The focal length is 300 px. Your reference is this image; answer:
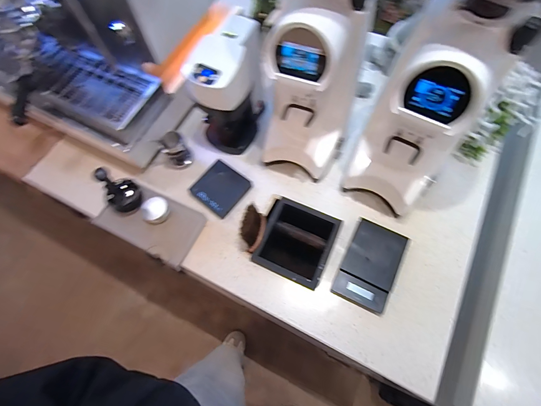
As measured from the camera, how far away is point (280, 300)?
2.210 ft

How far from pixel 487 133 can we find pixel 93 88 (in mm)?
953

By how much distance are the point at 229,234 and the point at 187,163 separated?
23.6 cm

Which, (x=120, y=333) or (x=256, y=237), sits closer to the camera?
(x=256, y=237)

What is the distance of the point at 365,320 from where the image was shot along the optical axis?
2.110 feet

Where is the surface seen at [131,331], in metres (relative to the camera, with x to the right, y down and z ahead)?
(-0.628, 0.575, 1.340)

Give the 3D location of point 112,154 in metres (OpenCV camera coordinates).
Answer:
(-0.461, -0.142, 0.864)

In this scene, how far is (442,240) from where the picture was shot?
68.2cm

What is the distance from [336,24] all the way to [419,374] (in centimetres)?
65.6

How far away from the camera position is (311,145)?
0.729 meters

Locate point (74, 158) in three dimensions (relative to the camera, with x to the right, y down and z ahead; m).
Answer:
(-0.553, -0.125, 0.833)

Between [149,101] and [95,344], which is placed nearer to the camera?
[149,101]

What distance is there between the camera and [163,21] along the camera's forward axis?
0.643 meters

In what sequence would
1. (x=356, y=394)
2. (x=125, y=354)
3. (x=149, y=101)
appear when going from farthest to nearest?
(x=125, y=354)
(x=356, y=394)
(x=149, y=101)

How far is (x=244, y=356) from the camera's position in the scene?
1283 millimetres

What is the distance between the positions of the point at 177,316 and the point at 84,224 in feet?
2.390

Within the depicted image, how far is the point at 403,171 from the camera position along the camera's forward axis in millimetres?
662

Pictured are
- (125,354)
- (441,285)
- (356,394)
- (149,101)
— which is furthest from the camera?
(125,354)

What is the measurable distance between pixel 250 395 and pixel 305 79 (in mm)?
1245

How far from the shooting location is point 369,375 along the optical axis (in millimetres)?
1212

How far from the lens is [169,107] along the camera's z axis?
0.769 m

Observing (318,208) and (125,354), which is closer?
(318,208)

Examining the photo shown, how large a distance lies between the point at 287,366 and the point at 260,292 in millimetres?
781
